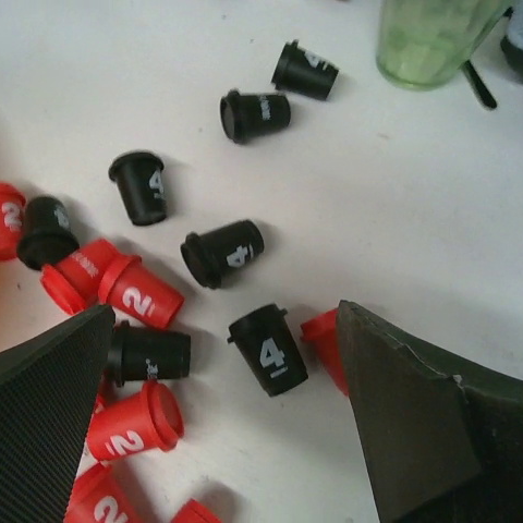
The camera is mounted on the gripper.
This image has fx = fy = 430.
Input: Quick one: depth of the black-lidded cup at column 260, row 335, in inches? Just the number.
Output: 8.6
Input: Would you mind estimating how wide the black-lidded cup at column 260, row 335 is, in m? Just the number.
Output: 0.027
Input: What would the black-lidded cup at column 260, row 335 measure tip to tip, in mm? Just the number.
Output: 43
